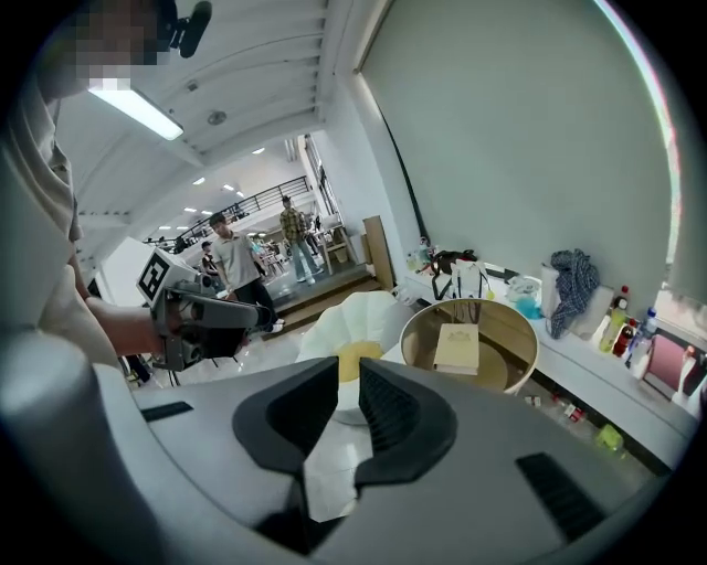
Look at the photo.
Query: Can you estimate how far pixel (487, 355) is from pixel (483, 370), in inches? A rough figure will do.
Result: 4 in.
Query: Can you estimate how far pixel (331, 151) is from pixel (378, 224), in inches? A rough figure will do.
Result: 65 in.
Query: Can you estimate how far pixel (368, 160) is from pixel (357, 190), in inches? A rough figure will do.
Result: 26 in.
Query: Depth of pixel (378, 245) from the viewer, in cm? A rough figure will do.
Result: 222 cm.
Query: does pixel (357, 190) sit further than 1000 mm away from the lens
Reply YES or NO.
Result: YES.
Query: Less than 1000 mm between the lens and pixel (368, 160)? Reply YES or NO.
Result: NO.
